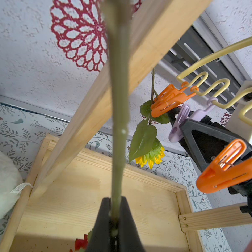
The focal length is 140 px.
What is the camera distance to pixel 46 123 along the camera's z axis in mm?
413

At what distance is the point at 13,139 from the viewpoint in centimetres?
33.2

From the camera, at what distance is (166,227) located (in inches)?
18.95

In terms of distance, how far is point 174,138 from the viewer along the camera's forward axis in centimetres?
22.8

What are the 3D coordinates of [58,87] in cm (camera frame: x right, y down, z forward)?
(-20.1, -10.6, 40.7)

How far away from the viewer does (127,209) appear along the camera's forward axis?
3.16 inches

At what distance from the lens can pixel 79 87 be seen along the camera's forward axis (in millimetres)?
418

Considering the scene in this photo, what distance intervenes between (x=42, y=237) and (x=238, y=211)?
1.649 ft

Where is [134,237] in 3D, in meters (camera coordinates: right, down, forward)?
(0.003, 0.046, 0.062)

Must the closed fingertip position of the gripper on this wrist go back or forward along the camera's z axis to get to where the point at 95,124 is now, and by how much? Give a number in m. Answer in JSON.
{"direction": "forward", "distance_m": 0.032}

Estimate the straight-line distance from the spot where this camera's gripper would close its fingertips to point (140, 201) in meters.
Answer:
0.417

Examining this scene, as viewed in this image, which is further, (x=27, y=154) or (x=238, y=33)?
(x=238, y=33)

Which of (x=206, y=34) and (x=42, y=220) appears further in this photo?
(x=206, y=34)

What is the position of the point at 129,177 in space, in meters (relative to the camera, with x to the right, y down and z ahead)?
(0.008, 0.165, 0.486)

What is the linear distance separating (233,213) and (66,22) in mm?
632

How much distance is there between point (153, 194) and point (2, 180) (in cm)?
45.2

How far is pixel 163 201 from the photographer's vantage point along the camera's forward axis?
53.4cm

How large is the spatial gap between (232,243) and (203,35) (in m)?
0.836

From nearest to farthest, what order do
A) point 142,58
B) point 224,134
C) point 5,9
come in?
point 142,58, point 224,134, point 5,9

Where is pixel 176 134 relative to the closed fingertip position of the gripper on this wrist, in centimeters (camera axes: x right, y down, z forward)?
(8.5, -3.8, 13.0)

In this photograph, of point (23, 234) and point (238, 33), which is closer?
point (23, 234)

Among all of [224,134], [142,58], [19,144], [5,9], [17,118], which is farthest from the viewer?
[17,118]

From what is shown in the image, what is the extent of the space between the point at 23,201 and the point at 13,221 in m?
0.030

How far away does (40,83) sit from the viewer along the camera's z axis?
0.385 metres

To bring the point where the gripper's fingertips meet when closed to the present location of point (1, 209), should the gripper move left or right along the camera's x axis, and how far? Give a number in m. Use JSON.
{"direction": "left", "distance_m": 0.188}

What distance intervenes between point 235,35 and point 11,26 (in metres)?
0.540

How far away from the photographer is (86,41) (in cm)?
32.8
